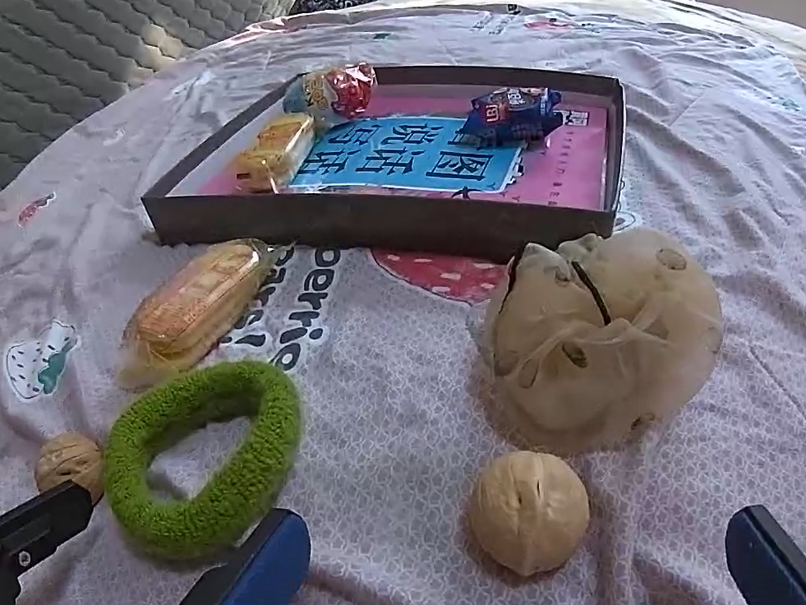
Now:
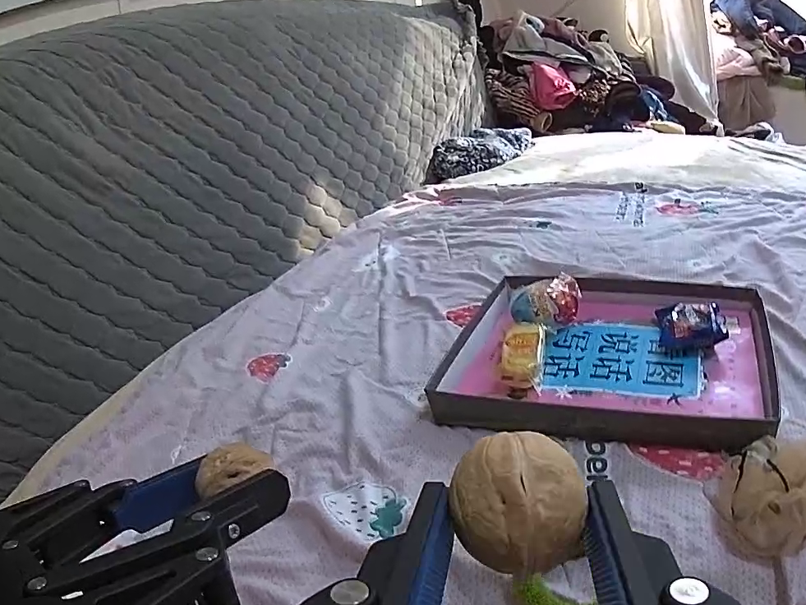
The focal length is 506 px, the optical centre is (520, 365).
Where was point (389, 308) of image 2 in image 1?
[175, 129]
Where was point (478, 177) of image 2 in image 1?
[340, 10]
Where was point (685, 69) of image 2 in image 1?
out of view
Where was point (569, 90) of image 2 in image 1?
out of view
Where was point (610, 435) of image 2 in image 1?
[354, 238]
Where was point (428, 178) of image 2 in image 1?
[291, 18]
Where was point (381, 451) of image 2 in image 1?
[84, 283]
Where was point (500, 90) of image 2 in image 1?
out of view
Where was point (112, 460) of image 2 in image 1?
out of view
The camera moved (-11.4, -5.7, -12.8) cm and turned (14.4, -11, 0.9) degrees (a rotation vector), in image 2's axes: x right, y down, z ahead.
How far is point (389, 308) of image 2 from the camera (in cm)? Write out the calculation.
Match in image 1: (175, 129)
Lens distortion: too large to triangulate
Depth: about 64.2 cm
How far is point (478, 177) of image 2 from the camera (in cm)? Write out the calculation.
Match in image 1: (340, 10)
Lens distortion: too large to triangulate
Depth: about 127.0 cm
